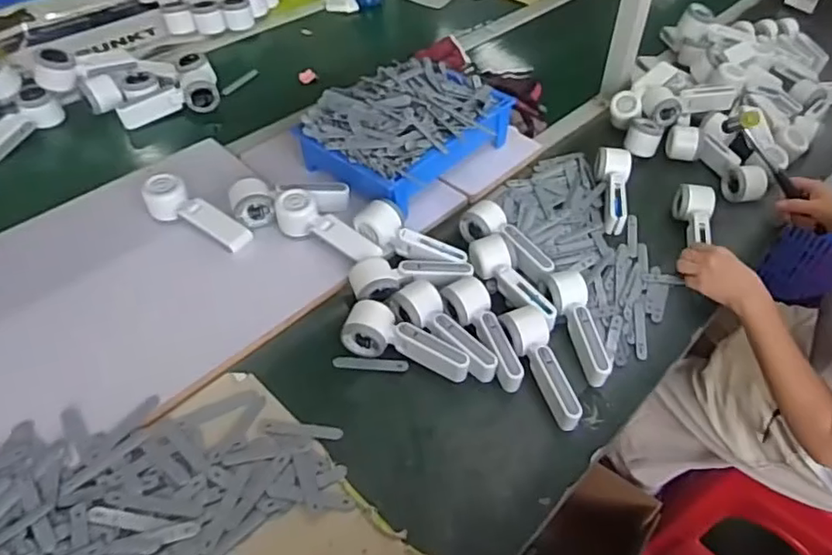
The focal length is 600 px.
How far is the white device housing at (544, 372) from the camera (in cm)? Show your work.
Edges: (516, 308), (576, 427)
True span: about 17.0 cm
Span in pixels = sqrt((576 - 516)^2 + (427 - 308)^2) = 133 px
Depth = focal length * true span / span in pixels = 600 * 17.0 / 133 = 76.7 cm
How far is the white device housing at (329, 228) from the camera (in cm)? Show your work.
Edges: (279, 192), (363, 260)
True span: about 15.4 cm
Span in pixels = sqrt((363 - 279)^2 + (260 - 192)^2) = 108 px
Depth = focal length * true span / span in pixels = 600 * 15.4 / 108 = 85.6 cm
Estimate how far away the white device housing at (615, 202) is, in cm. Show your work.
Edges: (615, 147), (607, 235)
True span: about 14.7 cm
Span in pixels = sqrt((615 - 607)^2 + (235 - 147)^2) = 88 px
Depth = focal length * true span / span in pixels = 600 * 14.7 / 88 = 100.2 cm
